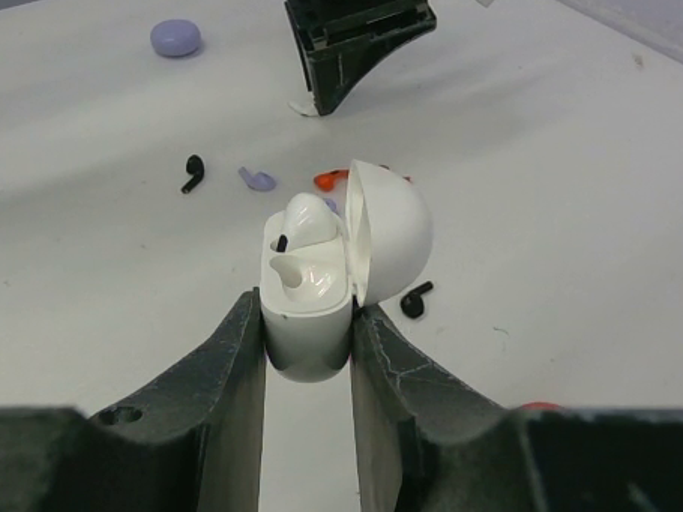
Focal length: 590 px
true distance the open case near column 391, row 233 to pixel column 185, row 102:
43.9 centimeters
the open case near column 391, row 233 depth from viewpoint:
12.0 centimeters
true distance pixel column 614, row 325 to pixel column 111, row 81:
46.4 centimeters
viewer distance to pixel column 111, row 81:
53.0 centimeters
